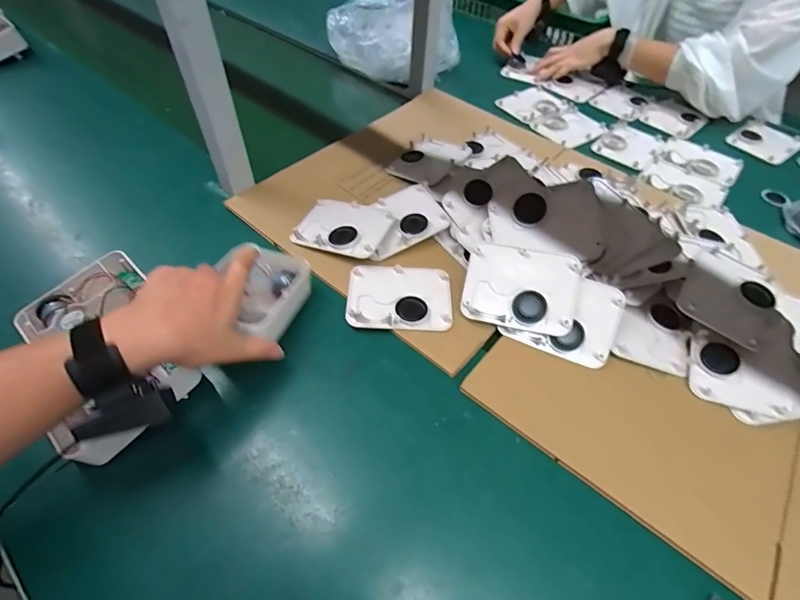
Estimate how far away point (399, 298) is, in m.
0.516
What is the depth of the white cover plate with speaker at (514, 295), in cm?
49.5
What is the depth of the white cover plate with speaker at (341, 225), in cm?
57.7
